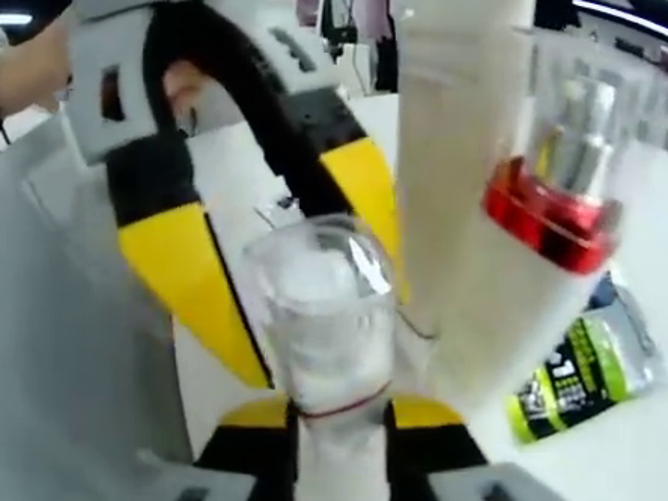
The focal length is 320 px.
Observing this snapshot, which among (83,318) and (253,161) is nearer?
(83,318)

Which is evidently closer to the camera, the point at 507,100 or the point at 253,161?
the point at 507,100

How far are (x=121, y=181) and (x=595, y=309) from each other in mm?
268

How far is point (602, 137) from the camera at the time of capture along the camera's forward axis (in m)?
0.044

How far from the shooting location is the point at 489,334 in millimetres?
82

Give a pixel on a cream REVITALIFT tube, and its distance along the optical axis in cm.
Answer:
[461, 197], 9.2 cm

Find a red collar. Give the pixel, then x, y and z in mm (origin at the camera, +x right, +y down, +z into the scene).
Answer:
(549, 197), at (47, -12, 57)

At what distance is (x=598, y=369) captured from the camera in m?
0.135

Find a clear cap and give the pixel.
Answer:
(318, 304)

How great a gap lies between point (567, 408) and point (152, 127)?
0.221m

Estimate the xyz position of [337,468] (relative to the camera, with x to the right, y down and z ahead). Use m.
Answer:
(0.001, 0.104, 0.125)

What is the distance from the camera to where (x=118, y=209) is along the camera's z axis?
0.059 meters

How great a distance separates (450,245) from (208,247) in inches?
3.06

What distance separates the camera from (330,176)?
8.1cm

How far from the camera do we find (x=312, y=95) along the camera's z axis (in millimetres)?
85

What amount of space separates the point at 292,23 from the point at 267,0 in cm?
1.6

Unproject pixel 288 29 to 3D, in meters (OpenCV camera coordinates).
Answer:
(-0.017, -0.077, 0.090)

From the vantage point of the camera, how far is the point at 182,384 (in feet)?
0.532

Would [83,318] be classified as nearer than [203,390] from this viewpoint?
No

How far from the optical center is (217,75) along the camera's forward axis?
0.337 ft
